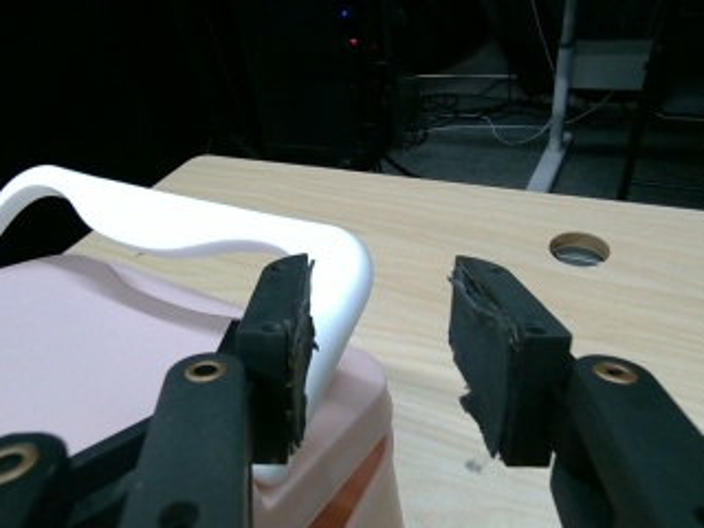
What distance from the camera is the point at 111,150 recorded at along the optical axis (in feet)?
4.117

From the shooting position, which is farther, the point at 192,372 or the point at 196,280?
the point at 196,280

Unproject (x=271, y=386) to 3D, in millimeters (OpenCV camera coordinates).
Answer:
(-12, 19, 74)

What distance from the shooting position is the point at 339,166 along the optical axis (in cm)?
177.0

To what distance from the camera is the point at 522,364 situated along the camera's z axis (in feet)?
0.242

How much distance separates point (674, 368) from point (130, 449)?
364mm

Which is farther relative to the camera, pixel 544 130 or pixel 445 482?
pixel 544 130

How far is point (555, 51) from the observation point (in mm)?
1645

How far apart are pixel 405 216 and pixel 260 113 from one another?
4.632 feet

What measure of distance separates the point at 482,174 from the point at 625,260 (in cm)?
131.6

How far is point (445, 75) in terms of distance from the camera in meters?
2.159

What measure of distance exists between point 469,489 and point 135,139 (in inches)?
52.44

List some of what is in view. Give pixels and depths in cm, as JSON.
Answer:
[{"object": "handle", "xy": [205, 225], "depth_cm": 17.9}]

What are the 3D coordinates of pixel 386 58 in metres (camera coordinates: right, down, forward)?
(0.115, -0.699, 1.622)

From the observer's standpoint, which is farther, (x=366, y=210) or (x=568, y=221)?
(x=366, y=210)

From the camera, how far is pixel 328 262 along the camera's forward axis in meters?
0.149

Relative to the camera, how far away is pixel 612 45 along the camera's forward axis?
1.403 meters

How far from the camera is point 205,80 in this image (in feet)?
5.107
